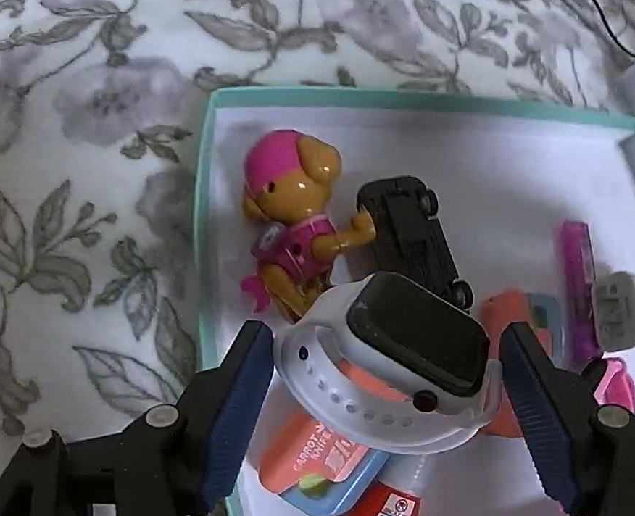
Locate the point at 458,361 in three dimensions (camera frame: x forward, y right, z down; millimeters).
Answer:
(99, 32, 25)

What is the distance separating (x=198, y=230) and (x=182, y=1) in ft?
0.54

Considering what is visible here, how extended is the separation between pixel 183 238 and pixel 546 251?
19.0 centimetres

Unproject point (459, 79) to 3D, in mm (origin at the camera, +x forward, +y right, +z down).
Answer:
(253, 88, -112)

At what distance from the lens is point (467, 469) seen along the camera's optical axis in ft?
0.60

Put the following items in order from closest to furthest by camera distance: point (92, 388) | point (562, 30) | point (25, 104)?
point (92, 388), point (25, 104), point (562, 30)

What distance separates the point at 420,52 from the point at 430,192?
12.0 centimetres

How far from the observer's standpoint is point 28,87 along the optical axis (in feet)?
0.66

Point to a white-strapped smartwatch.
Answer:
[406,364]

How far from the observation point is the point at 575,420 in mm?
69

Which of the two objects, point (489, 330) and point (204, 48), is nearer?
point (489, 330)

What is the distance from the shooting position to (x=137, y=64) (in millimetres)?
217

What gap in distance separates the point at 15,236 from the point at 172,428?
0.542 feet

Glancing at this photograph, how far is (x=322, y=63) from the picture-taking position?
236 mm

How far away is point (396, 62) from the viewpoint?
0.25 m

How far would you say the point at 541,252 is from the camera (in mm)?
224

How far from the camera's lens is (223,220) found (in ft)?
0.65

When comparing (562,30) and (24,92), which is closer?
(24,92)

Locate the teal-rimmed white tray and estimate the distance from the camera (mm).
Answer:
(212, 239), 193 mm
